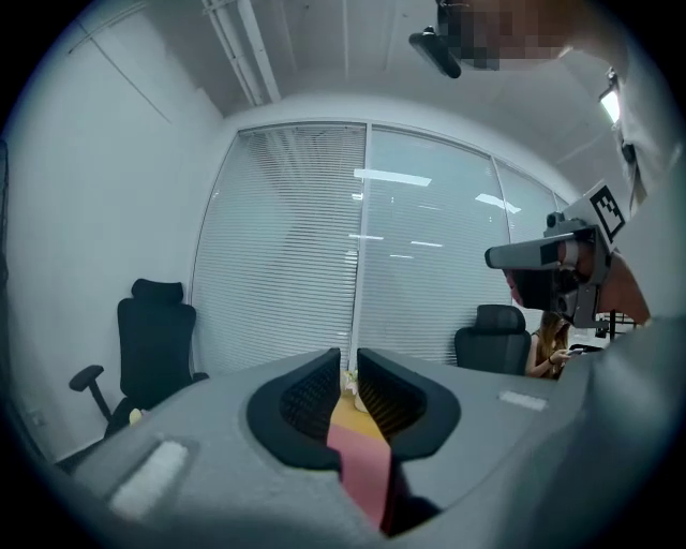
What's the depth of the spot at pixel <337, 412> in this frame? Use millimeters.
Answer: 470 millimeters
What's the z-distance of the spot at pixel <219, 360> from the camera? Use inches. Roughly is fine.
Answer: 32 inches
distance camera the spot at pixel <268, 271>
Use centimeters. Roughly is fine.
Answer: 86 centimeters
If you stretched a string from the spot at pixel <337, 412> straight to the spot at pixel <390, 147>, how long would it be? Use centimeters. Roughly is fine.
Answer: 149 centimeters
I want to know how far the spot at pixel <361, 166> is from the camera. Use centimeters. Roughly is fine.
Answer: 93 centimeters
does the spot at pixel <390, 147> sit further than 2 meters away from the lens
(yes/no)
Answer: no
